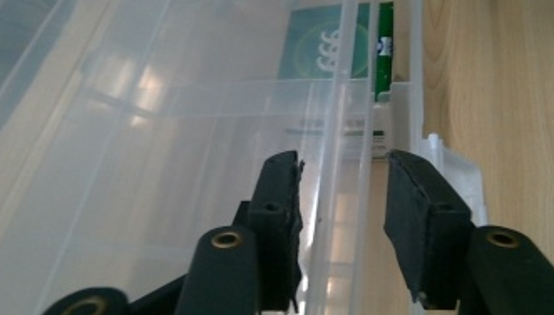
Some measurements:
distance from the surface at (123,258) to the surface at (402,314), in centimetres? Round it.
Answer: roughly 23 centimetres
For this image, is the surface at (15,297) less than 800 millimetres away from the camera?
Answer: yep
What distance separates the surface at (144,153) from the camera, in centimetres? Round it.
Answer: roughly 36 centimetres
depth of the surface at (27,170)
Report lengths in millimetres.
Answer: roughly 405 millimetres
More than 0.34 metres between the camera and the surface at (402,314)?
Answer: nope
